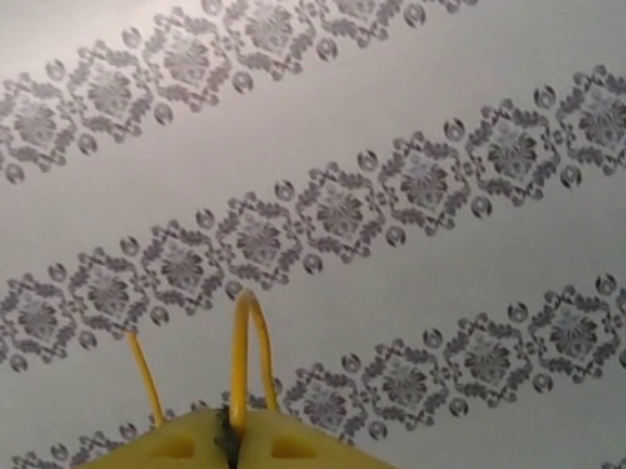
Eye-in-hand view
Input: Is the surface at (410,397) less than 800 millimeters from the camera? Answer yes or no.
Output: Yes
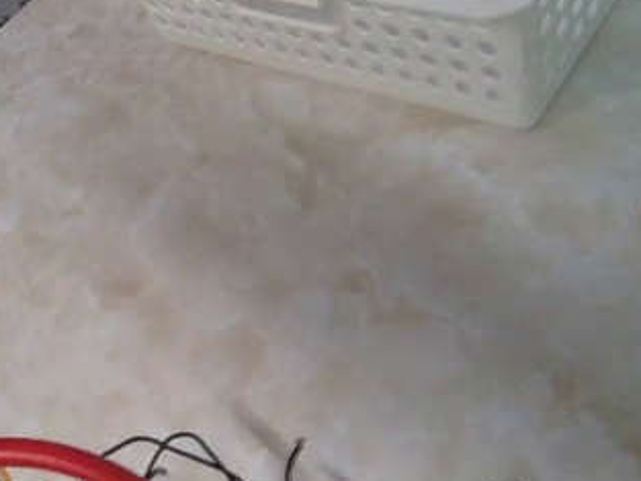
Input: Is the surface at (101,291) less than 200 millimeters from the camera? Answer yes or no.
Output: No
